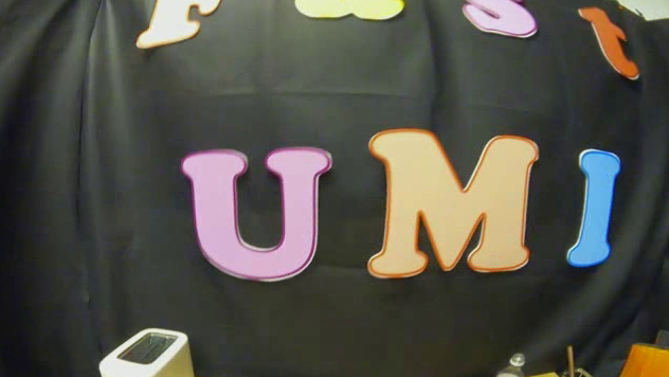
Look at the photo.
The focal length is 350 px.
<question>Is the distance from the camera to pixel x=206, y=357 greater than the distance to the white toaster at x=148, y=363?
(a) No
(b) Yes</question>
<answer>(b)</answer>
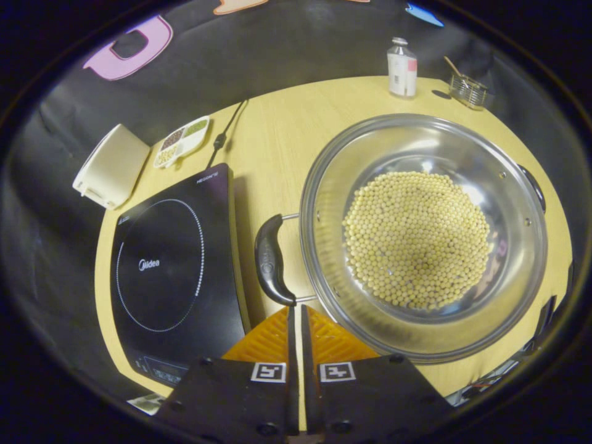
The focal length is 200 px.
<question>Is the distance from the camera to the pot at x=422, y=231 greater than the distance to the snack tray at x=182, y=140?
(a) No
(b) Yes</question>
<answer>(a)</answer>
